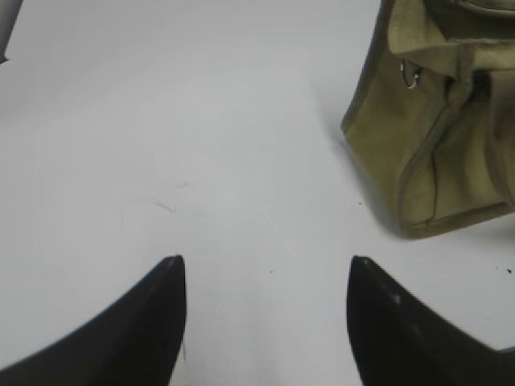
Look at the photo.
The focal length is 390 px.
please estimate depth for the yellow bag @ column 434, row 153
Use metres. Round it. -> around 0.33 meters
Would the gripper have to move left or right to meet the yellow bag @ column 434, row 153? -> right
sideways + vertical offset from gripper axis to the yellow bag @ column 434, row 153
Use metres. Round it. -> 0.14 meters to the right, 0.02 meters down
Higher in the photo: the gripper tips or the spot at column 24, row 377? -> the gripper tips
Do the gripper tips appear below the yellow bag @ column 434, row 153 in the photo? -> yes
